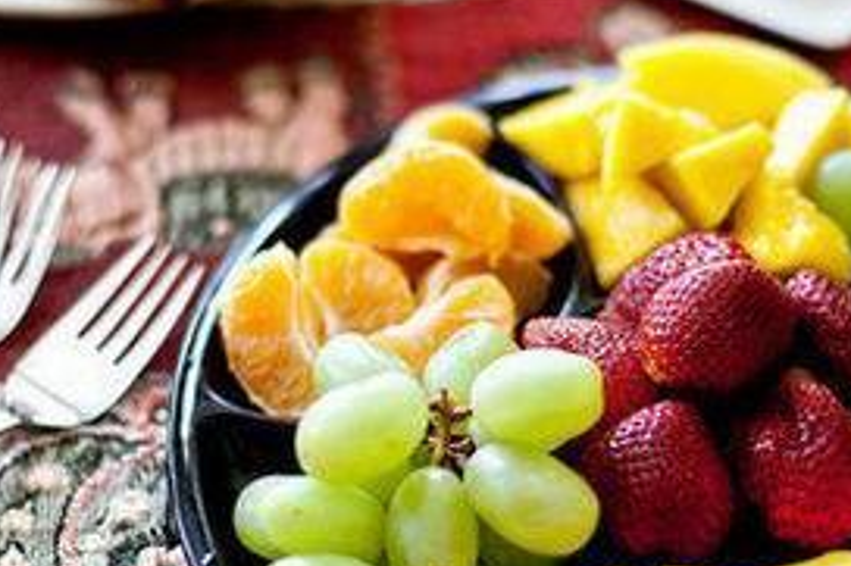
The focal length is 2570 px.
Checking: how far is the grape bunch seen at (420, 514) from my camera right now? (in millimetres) 612 mm
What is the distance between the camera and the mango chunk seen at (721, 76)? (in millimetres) 730 mm
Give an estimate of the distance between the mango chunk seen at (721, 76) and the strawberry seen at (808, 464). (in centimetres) 15 cm
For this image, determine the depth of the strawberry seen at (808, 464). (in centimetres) 62 cm
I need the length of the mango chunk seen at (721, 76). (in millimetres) 59 mm
